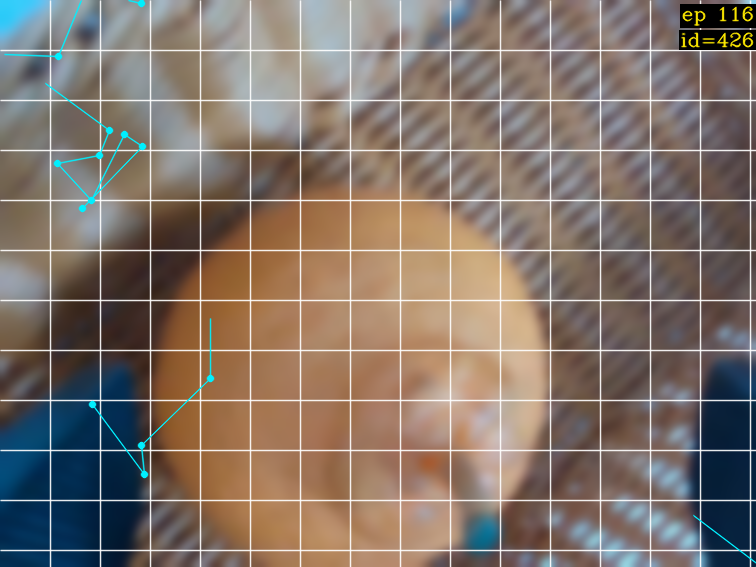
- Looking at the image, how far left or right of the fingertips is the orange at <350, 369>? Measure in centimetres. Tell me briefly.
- Taken left-right from the claw, the orange at <350, 369> is located 1.0 centimetres left.
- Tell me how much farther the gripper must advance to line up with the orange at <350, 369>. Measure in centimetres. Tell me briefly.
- The approach depth from the fingertips to the orange at <350, 369> is about 3.6 centimetres.
